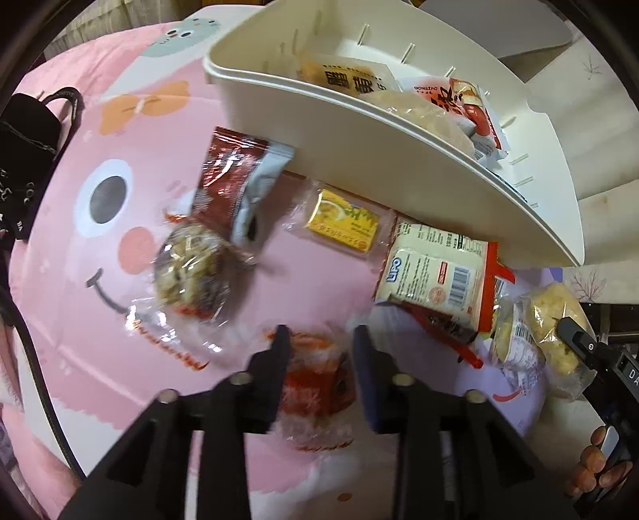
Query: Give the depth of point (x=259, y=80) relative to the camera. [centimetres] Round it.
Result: 8
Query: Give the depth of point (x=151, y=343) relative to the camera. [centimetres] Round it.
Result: 13
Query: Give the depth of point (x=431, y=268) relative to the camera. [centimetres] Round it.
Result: 15
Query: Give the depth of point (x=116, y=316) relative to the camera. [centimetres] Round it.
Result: 13
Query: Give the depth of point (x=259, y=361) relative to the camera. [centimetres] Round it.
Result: 9
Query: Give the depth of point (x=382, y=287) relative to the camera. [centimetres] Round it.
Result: 16
